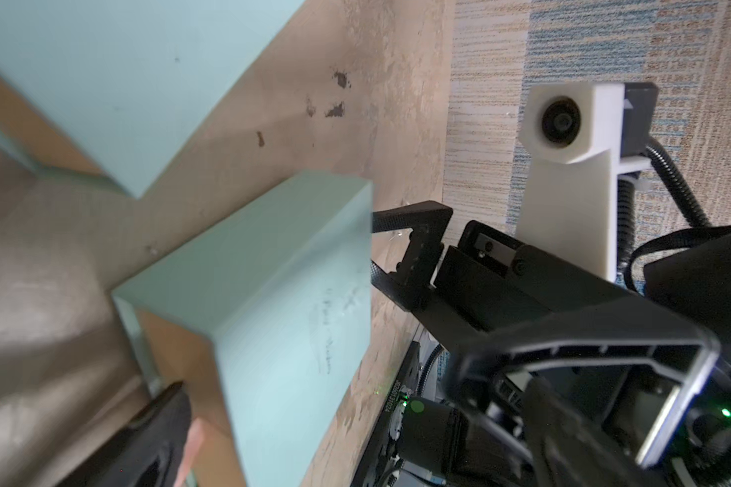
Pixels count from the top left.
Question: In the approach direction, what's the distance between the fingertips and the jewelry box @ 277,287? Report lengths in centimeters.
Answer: 1.0 cm

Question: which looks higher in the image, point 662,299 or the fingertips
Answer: point 662,299

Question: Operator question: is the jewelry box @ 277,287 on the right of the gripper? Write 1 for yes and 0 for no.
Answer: 0

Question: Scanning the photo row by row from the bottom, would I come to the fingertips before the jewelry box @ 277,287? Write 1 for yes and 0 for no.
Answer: 1

